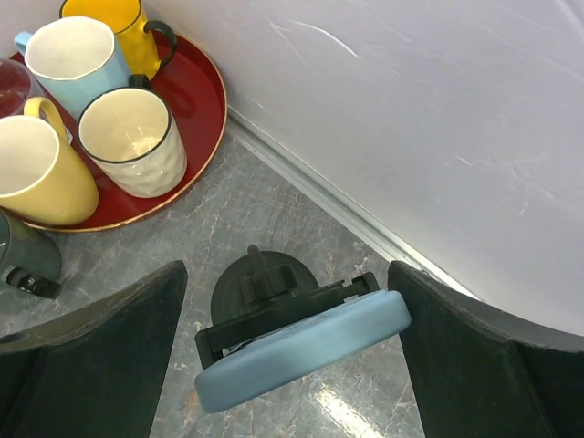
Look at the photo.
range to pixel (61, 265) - 37 cm
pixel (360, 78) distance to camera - 29 cm
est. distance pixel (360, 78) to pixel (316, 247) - 18 cm
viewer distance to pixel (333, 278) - 38 cm
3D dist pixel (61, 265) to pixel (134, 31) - 27 cm
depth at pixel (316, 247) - 39 cm
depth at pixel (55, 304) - 36 cm
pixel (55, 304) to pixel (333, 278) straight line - 29 cm
